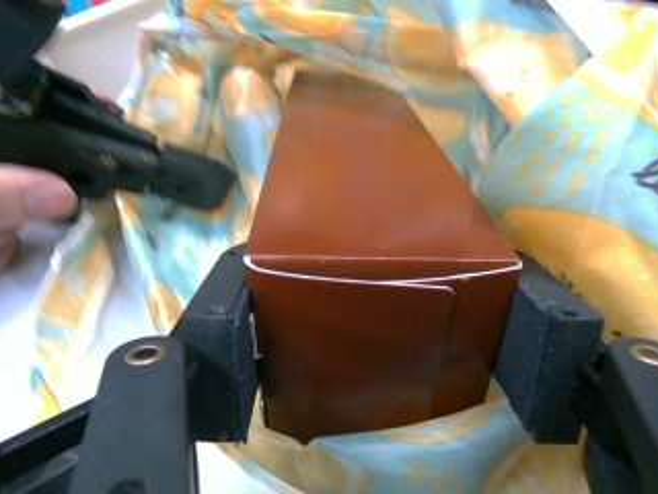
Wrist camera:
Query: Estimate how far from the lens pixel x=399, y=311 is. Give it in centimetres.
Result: Roughly 8.3 cm
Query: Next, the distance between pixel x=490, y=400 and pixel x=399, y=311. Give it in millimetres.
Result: Roughly 29 mm
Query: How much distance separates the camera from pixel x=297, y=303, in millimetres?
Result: Roughly 83 mm
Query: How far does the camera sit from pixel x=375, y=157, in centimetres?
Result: Roughly 13.1 cm
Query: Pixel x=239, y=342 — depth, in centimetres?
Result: Roughly 7.6 cm
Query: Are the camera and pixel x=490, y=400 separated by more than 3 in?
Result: Yes
